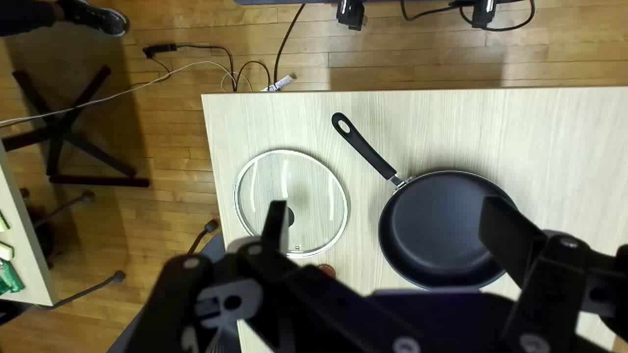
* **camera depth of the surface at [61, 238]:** 2.397m
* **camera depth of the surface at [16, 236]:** 1.096m
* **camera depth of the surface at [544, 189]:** 0.705m
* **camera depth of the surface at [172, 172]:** 1.998m
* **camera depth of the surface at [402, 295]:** 0.096m
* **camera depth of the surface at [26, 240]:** 1.096m
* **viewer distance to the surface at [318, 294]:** 0.089m
